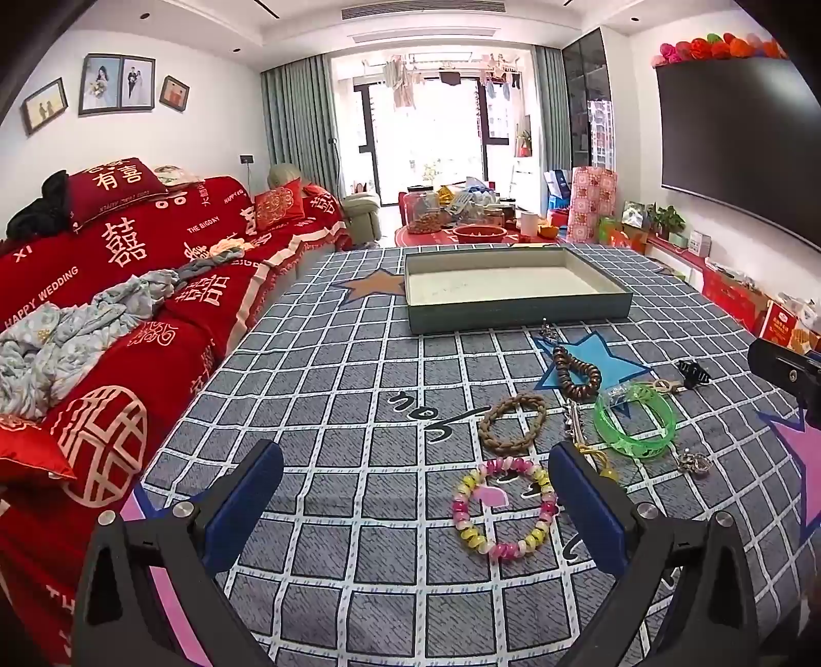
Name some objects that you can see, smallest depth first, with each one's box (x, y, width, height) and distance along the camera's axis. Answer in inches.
- pink and yellow bracelet: [453, 457, 105, 103]; 5.9 in
- brown braided bracelet: [478, 393, 69, 63]; 8.0 in
- green bracelet: [594, 382, 82, 76]; 8.7 in
- brown braided bracelet: [552, 345, 50, 57]; 10.1 in
- green rectangular tray: [405, 246, 228, 89]; 17.3 in
- red pillow: [255, 178, 49, 53]; 79.3 in

